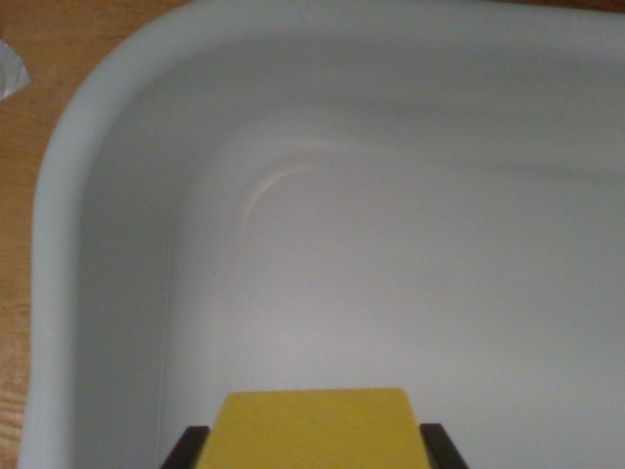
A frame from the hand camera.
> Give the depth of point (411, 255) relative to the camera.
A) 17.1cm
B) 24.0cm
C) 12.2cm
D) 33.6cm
D
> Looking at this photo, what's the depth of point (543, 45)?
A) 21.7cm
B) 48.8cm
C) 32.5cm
A
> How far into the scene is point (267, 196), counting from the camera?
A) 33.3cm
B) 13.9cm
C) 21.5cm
A
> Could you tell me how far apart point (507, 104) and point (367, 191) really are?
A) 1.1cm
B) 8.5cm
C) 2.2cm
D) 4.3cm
B
